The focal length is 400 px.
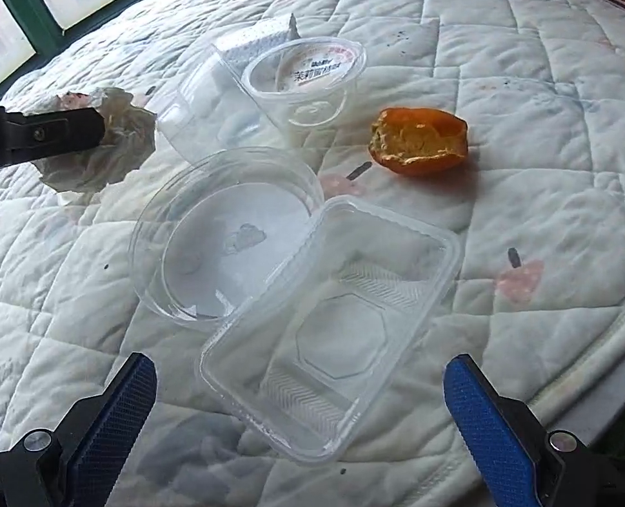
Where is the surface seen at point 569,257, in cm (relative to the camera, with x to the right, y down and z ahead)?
(10.5, 0.2, 13.8)

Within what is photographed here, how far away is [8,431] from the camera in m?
0.15

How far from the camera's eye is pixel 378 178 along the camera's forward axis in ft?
0.60

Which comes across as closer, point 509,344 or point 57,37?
point 509,344

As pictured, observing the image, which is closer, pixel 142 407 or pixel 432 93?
pixel 142 407

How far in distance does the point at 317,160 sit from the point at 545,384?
14.9 cm

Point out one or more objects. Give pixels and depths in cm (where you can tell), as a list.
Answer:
- clear rectangular plastic tray (336, 325)
- clear round lid (226, 234)
- clear cup (304, 86)
- orange peel (420, 138): 17.0 cm

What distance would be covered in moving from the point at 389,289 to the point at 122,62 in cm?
38.3

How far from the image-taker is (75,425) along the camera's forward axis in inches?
2.81

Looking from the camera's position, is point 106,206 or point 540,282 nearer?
point 540,282

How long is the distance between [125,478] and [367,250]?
0.14 metres

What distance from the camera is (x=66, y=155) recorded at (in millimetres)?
148

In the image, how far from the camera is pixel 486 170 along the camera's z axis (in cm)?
17.3

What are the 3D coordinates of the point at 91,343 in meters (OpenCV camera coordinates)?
(-0.111, 0.045, 0.174)

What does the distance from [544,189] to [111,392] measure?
184 mm

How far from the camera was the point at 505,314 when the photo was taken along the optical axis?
5.34 inches

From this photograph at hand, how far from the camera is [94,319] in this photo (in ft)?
0.59

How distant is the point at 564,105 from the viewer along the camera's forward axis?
183mm
